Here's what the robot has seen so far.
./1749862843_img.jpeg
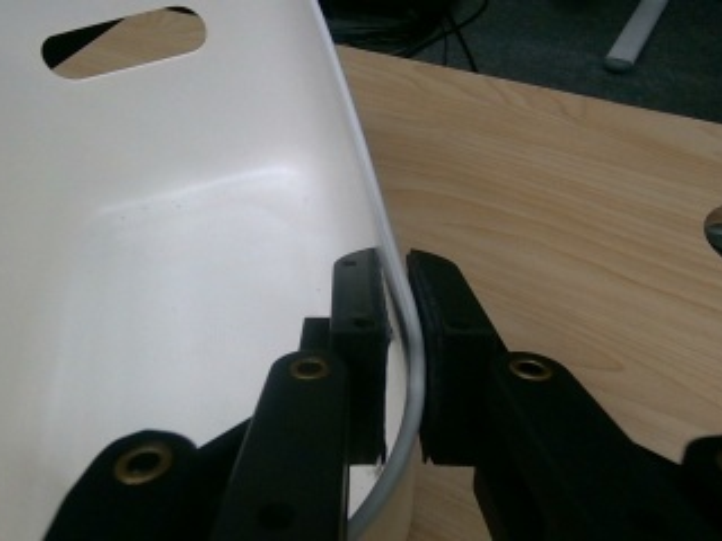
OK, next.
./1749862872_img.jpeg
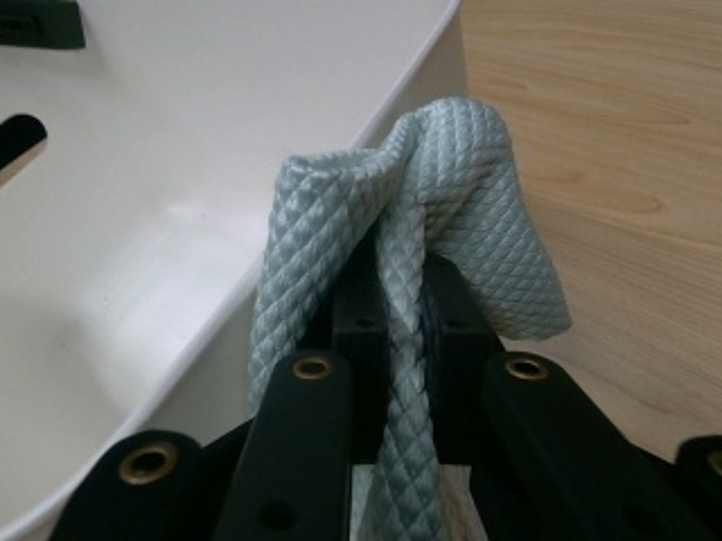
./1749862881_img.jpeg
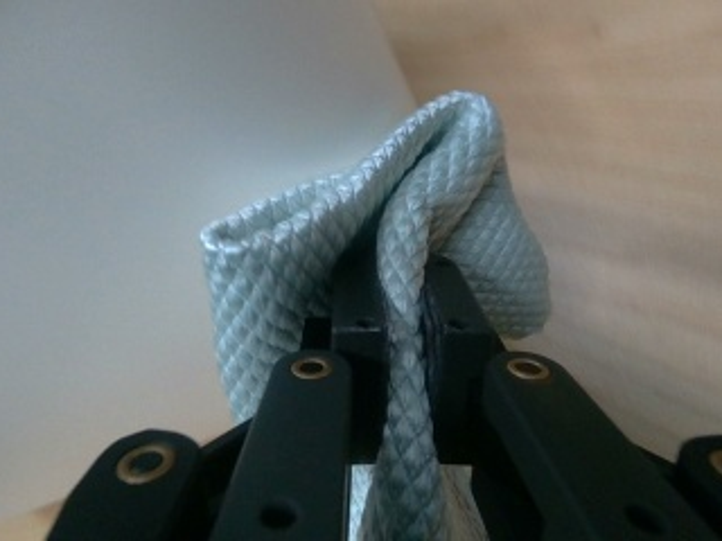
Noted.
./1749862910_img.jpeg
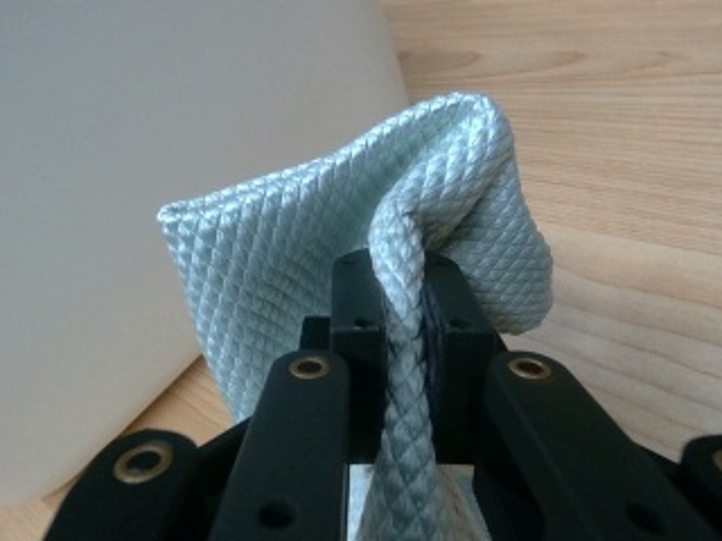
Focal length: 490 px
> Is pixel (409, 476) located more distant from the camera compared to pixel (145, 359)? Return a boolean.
false
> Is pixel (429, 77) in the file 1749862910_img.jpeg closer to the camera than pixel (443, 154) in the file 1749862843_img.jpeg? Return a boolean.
true
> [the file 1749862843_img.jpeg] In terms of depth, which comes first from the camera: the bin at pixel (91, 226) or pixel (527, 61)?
bin at pixel (91, 226)
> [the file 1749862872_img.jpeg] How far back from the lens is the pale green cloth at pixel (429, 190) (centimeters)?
9.9
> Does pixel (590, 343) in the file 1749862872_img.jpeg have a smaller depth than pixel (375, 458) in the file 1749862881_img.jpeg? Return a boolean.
false
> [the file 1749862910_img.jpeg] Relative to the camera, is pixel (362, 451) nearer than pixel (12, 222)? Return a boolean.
true
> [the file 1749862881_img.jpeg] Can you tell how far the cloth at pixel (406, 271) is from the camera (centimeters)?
9.3
